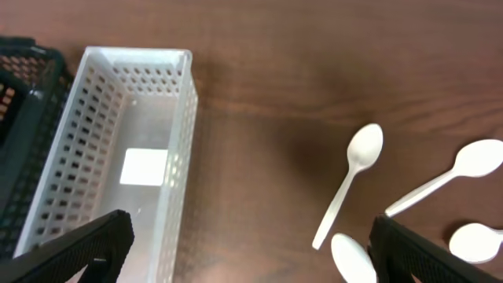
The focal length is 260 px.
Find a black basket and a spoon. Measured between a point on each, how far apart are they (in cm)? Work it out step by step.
Black basket: at (21, 89), depth ≈ 33.8 cm
Spoon: at (365, 145), depth ≈ 31.5 cm
Difference across the image ≈ 45.5 cm
Depth difference = 33.8 - 31.5 = 2.3 cm
Total distance = √(difference across the image² + depth difference²) = √(45.5² + 2.3²) = 45.6 cm
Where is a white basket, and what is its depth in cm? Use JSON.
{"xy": [131, 105], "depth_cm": 35.9}
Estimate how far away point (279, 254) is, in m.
0.292
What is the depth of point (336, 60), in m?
0.375
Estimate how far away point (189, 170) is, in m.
0.328
